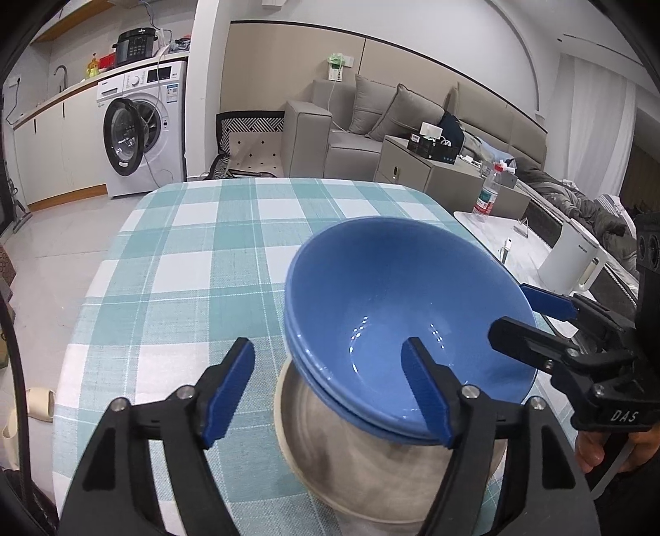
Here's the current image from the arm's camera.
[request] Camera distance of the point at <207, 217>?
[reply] 377 mm
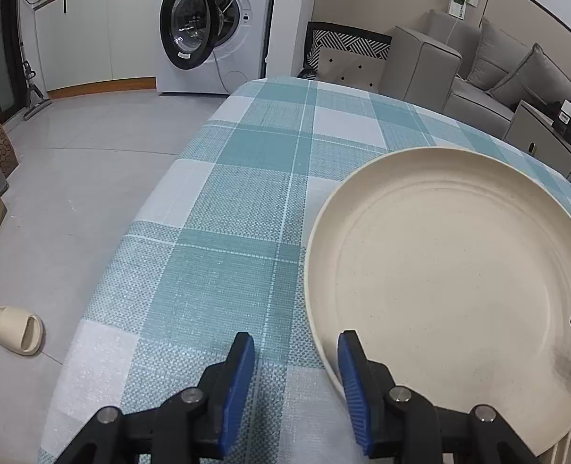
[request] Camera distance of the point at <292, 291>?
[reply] 149 mm
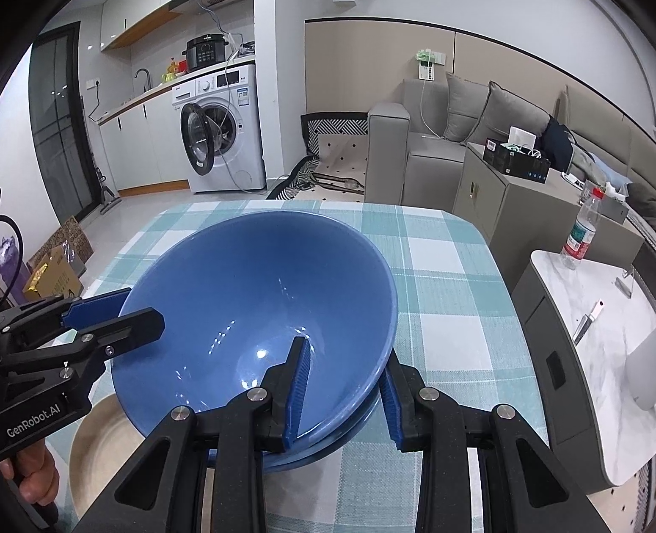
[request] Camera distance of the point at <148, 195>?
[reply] 1871 mm
